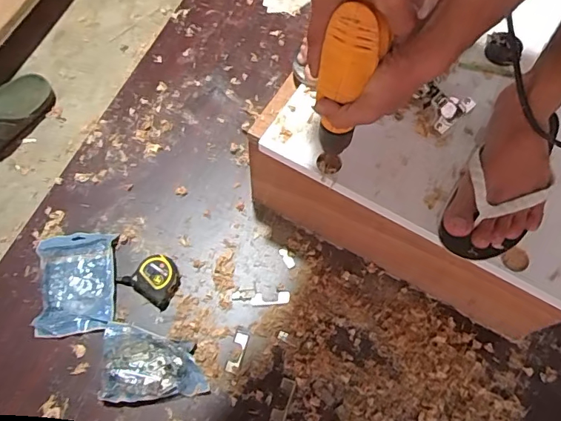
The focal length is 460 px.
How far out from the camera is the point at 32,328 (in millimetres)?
727

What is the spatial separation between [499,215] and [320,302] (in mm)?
324

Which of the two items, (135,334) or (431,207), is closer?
(431,207)

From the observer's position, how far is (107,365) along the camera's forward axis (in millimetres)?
681

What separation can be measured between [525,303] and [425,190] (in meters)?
0.21

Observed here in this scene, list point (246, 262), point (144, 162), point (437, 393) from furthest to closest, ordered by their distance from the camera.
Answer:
point (144, 162) → point (246, 262) → point (437, 393)

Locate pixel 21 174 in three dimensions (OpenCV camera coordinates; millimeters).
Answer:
(-501, -69, 880)

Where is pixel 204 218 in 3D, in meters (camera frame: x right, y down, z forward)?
(-0.140, 0.014, 0.836)

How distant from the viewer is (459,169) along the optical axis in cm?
62.4

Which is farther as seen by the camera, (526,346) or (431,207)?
(526,346)

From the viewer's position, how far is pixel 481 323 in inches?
30.26

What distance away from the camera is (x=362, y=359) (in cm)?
73.0

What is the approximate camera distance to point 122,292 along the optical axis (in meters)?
0.77

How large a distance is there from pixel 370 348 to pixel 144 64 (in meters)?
0.74

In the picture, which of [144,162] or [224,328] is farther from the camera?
[144,162]

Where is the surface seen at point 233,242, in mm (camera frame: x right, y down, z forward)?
(-85, 58, 815)

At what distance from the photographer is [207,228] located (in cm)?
82.8

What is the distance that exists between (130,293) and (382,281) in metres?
0.43

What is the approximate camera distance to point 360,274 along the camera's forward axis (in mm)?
791

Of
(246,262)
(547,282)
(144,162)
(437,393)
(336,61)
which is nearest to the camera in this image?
(336,61)

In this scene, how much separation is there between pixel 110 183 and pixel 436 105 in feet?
1.93

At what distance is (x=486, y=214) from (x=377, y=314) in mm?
280

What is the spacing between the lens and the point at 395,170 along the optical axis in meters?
0.62
